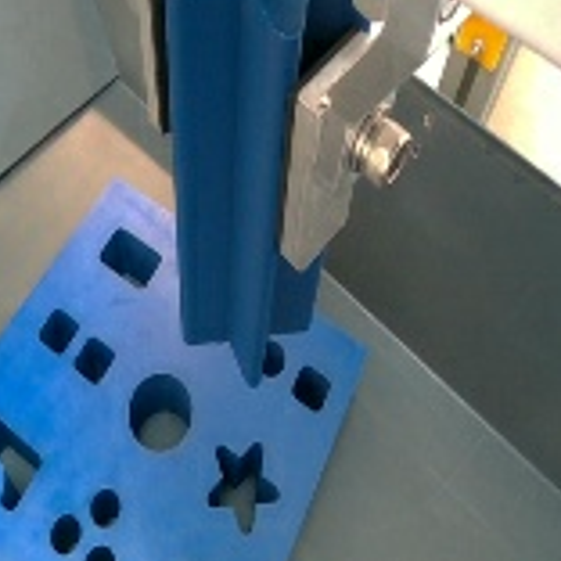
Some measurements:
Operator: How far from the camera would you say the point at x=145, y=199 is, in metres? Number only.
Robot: 0.447
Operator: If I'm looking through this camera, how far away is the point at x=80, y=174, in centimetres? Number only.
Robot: 51.3
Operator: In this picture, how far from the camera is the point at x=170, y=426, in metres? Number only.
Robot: 0.420
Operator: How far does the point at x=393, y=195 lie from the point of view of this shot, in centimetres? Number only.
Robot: 43.3
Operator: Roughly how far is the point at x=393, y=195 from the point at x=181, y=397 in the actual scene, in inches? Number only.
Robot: 7.6
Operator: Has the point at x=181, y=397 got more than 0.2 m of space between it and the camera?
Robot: yes
